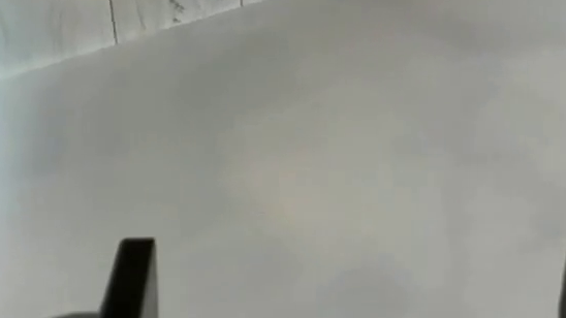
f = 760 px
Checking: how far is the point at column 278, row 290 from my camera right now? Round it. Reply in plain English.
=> Relative to the camera, the point at column 278, row 290 sits at a depth of 18 inches.
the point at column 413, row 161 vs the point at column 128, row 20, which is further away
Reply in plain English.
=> Of the point at column 413, row 161 and the point at column 128, row 20, the more distant from the viewpoint is the point at column 128, row 20.
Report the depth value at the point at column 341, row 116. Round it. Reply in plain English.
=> The range from the camera to the point at column 341, row 116 is 26 inches.
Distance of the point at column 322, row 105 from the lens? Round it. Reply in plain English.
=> The distance between the lens and the point at column 322, row 105 is 27 inches.
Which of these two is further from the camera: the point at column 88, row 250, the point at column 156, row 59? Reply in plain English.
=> Looking at the point at column 88, row 250 and the point at column 156, row 59, the one further back is the point at column 156, row 59.
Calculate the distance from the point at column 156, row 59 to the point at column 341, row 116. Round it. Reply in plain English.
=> As the crow flies, the point at column 156, row 59 to the point at column 341, row 116 is 16 inches.
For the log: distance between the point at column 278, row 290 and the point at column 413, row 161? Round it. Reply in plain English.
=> Measured in 3D, the distance from the point at column 278, row 290 to the point at column 413, row 161 is 7 inches.
